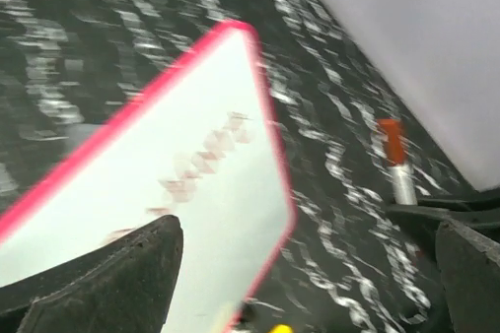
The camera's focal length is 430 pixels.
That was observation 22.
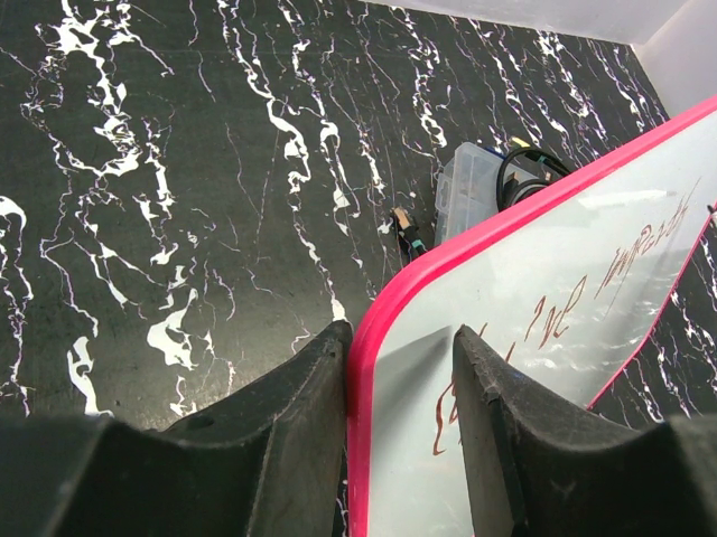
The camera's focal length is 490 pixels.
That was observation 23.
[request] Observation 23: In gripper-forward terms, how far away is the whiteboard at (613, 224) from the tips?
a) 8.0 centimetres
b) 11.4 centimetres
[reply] a
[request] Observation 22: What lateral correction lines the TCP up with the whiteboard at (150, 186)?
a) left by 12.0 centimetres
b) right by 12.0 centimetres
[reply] a
